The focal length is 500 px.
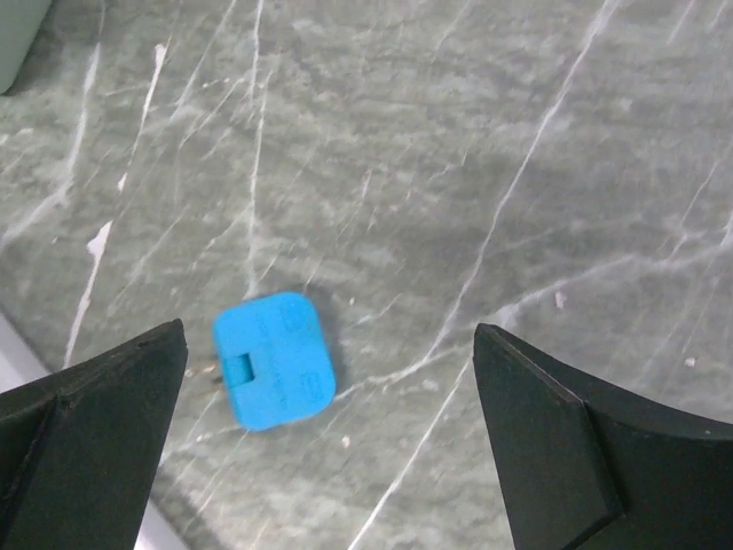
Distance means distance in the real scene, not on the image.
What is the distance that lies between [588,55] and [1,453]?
1.090 feet

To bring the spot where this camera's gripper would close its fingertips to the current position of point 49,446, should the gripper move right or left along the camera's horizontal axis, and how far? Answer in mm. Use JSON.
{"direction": "left", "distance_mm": 43}

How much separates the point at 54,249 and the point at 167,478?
14.5 centimetres

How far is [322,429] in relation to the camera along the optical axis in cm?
26.8

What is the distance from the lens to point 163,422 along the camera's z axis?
0.135 m

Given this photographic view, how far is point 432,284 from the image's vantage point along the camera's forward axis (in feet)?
0.915

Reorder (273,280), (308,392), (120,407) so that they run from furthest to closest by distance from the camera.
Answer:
(273,280) → (308,392) → (120,407)

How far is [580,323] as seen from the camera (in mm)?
277

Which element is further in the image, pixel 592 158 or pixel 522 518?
pixel 592 158

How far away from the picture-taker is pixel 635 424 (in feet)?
0.240

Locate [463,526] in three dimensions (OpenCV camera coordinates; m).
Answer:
(0.051, 0.132, 0.262)

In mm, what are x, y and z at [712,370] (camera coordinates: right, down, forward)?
(188, 52, 275)

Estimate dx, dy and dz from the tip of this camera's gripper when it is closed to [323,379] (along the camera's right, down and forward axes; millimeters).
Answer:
(-11, 36, 106)

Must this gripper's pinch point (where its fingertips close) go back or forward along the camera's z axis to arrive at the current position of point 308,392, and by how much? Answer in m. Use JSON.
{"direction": "forward", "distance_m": 0.105}

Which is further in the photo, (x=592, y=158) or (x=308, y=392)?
(x=592, y=158)

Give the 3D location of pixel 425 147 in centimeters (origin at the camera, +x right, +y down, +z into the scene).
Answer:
(3.4, -7.4, 28.9)

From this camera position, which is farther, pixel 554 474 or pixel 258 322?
pixel 258 322

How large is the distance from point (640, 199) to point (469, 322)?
122 mm

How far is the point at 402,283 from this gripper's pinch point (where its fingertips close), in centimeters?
13.4

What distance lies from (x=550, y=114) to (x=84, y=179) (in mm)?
276

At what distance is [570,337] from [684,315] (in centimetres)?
6.4

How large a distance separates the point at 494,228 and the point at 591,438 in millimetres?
213

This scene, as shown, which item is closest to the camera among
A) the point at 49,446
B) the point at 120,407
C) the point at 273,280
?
the point at 49,446

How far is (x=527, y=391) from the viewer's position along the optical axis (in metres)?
0.105

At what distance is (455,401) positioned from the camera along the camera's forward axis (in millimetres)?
271

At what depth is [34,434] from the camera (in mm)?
78

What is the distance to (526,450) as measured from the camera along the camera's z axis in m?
0.108
